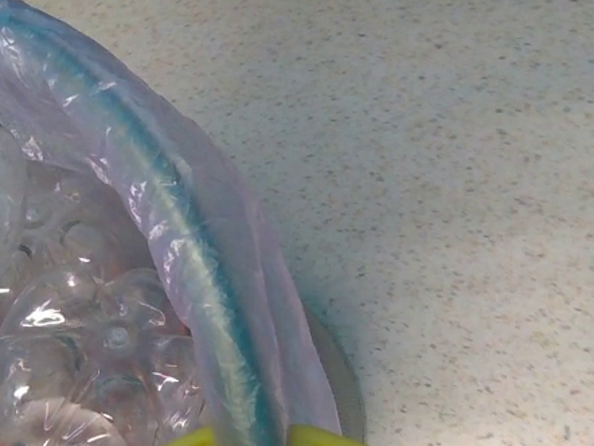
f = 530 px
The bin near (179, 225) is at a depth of 3.3 inches.
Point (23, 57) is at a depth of 4.2 inches.
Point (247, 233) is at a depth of 3.8 inches.
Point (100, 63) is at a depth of 4.2 inches.
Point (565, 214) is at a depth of 13.4 inches.
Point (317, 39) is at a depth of 16.5 inches.
